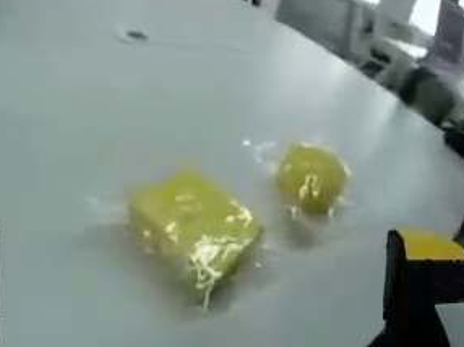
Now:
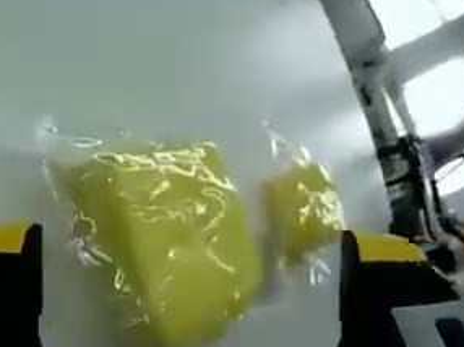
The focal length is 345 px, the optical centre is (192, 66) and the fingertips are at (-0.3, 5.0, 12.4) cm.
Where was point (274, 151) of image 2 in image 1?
[258, 160]
